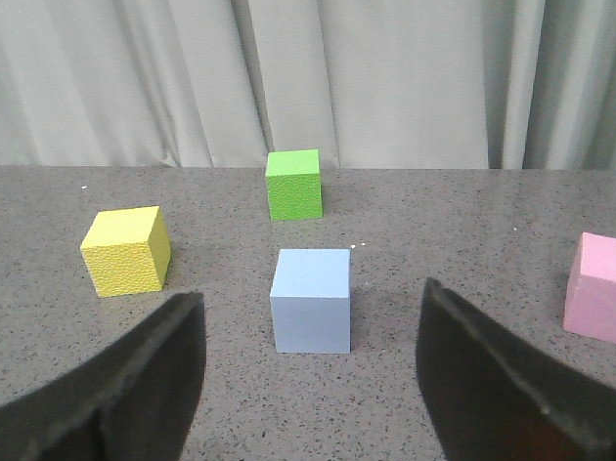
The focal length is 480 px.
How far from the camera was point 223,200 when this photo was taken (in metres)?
0.61

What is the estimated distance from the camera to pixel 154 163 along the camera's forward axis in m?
0.70

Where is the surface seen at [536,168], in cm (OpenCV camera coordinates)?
(30.9, -8.4, 65.0)

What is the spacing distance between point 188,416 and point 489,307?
369mm

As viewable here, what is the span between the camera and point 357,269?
0.48 meters

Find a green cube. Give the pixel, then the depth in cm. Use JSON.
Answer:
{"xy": [293, 185], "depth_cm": 53.2}

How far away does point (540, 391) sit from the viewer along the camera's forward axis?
72mm

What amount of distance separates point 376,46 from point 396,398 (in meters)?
0.41

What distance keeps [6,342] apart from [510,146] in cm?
59.6

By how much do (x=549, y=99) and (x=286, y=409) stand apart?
501 mm

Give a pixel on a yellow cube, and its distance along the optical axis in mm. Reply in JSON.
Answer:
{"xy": [127, 251], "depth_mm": 441}

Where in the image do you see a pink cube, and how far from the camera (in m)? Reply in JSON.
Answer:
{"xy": [596, 301], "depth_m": 0.366}

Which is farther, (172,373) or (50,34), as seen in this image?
(50,34)

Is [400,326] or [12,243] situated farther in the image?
[12,243]

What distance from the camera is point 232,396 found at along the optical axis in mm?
365

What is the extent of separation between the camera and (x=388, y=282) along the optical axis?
0.46 m

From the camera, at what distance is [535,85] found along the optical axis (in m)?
0.60

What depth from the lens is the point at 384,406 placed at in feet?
1.15

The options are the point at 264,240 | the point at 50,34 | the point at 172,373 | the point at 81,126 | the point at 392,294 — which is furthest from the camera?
the point at 81,126

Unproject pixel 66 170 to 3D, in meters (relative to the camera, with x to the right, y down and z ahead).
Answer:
(-0.357, -0.089, 0.714)
